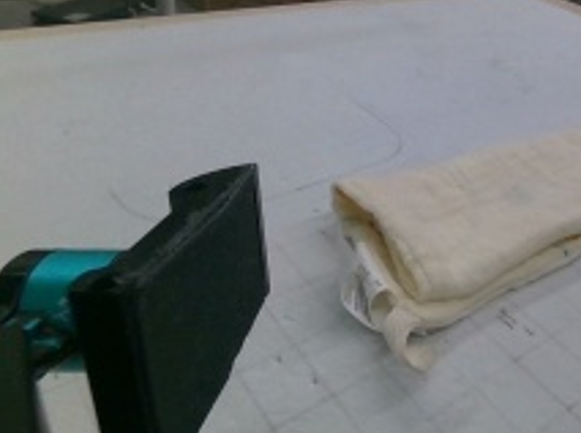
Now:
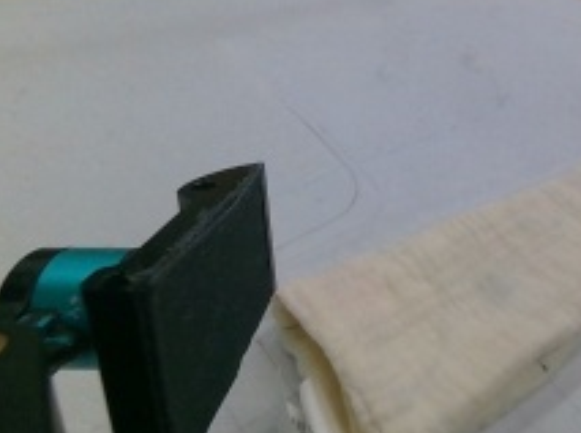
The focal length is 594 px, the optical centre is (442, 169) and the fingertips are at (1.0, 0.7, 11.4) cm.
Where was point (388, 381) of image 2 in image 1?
[429, 240]
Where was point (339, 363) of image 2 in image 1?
[386, 221]
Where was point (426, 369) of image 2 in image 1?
[461, 241]
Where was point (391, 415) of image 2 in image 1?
[431, 257]
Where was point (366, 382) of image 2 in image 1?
[409, 234]
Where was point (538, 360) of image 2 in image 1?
[559, 243]
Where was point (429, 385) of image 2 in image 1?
[463, 250]
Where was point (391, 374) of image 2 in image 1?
[431, 239]
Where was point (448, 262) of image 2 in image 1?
[478, 177]
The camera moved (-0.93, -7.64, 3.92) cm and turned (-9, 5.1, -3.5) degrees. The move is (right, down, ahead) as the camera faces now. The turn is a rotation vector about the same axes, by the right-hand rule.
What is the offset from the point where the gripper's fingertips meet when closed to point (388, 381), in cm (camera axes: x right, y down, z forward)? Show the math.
Same point in image 1: (429, 240)
Lens distortion: small
With the camera's turn undone = (429, 240) rotated by (9, -5.1, 3.5) degrees = (375, 144)
Shift in y = 144 - 381 = -237 px
Pixels from centre = 144 - 169 = -25 px
Depth = (focal length · move down - pixels from centre · move ahead) / shift = (594 · (-7.64) - (-25) · 3.92) / (-237) = (-4538.16 - (-98)) / (-237) = -4440.16 / (-237) = 18.7 cm
Right of the camera = (x - centre x) · depth / focal length = (388 - 442) · 18.7 / 594 = -1.7 cm
Down from the camera = (y - centre y) · depth / focal length = (381 - 169) · 18.7 / 594 = 6.7 cm
From the fingertips = (right, down, depth) - fingertips = (-1.7, 6.7, 18.7) - (1.0, 0.7, 11.4) = (-2.7, 6.0, 7.3) cm
Would closing now pinch that exact spot? no
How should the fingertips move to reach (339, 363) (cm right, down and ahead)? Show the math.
Same point in image 1: (386, 221)
Lens distortion: small
With the camera's turn undone = (386, 221) rotated by (9, -5.1, 3.5) degrees = (332, 122)
Shift in y = 122 - 363 = -241 px
Pixels from centre = 122 - 169 = -47 px
Depth = (focal length · move down - pixels from centre · move ahead) / shift = (594 · (-7.64) - (-47) · 3.92) / (-241) = (-4538.16 - (-184.24)) / (-241) = -4353.92 / (-241) = 18.1 cm
Right of the camera = (x - centre x) · depth / focal length = (339 - 442) · 18.1 / 594 = -3.1 cm
Down from the camera = (y - centre y) · depth / focal length = (363 - 169) · 18.1 / 594 = 5.9 cm
From the fingertips = (right, down, depth) - fingertips = (-3.1, 5.9, 18.1) - (1.0, 0.7, 11.4) = (-4.1, 5.2, 6.7) cm
Would closing now pinch that exact spot? no
